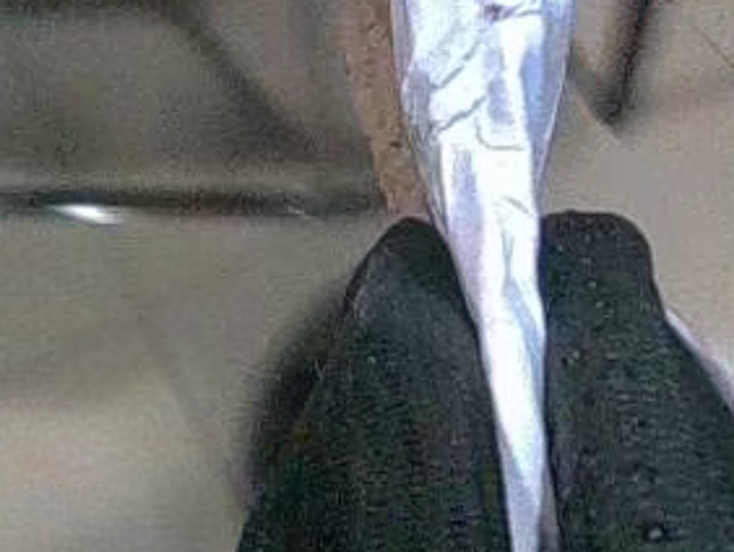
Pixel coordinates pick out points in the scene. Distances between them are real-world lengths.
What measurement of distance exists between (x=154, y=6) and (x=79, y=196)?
202 millimetres

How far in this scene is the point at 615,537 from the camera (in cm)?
6.3

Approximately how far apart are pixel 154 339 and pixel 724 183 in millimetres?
478

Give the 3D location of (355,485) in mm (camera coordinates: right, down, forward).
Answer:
(-1, 12, 65)

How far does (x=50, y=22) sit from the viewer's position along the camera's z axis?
953 mm

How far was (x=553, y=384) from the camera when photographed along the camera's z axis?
2.81 inches

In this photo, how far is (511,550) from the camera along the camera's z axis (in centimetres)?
6.3

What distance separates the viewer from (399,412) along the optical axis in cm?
6.6

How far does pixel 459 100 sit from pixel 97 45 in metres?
0.908

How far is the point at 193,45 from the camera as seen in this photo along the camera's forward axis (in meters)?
0.938

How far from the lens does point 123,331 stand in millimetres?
836

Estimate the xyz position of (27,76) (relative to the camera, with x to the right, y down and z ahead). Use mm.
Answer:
(-297, -175, 928)

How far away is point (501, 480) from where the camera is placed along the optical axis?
0.214 ft

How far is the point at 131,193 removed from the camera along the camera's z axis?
876 millimetres

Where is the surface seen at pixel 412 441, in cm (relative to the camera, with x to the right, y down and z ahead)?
(0.3, 1.0, 6.5)
